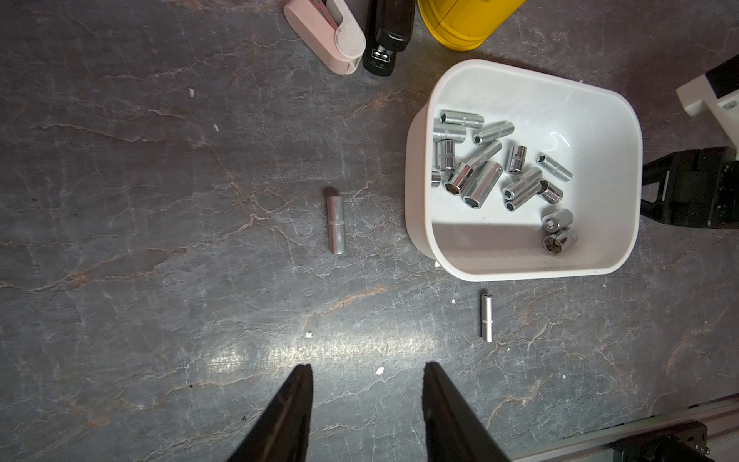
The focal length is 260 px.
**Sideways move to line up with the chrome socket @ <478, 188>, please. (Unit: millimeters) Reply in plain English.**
Compared with the fingertips, the chrome socket @ <478, 188> sits off to the side by 114 millimeters to the right.

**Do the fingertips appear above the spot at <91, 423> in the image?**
Yes.

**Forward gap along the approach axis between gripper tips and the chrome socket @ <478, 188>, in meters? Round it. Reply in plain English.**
The forward distance from the fingertips along the tool axis to the chrome socket @ <478, 188> is 0.19 meters.

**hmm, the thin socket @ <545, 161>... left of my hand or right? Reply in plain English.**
Measured against the claw, the thin socket @ <545, 161> lies right.

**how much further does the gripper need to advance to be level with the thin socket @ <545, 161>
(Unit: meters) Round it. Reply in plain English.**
The approach depth from the fingertips to the thin socket @ <545, 161> is about 0.24 meters.

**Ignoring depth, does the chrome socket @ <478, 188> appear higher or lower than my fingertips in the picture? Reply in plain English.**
The chrome socket @ <478, 188> is higher in the picture.

